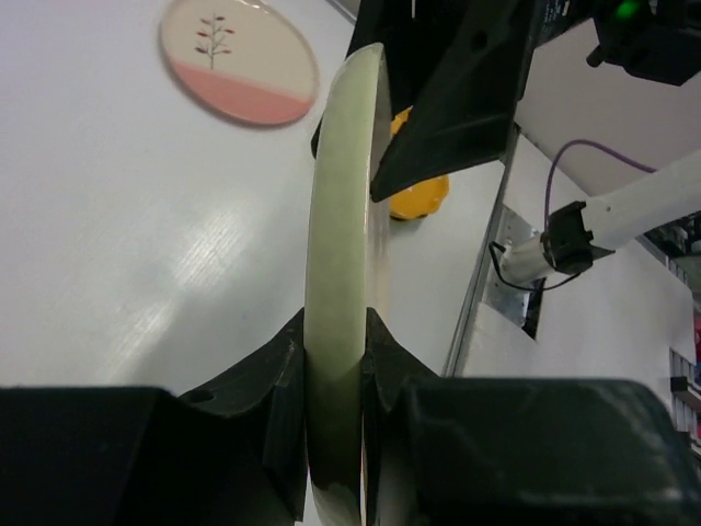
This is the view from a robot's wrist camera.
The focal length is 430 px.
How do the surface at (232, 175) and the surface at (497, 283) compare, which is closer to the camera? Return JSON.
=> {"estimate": "surface at (232, 175)"}
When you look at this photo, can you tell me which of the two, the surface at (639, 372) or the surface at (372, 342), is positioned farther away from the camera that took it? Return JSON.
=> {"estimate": "surface at (639, 372)"}
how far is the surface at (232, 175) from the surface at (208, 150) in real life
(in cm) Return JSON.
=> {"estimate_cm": 3.9}
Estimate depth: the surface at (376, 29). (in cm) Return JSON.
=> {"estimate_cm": 20.8}
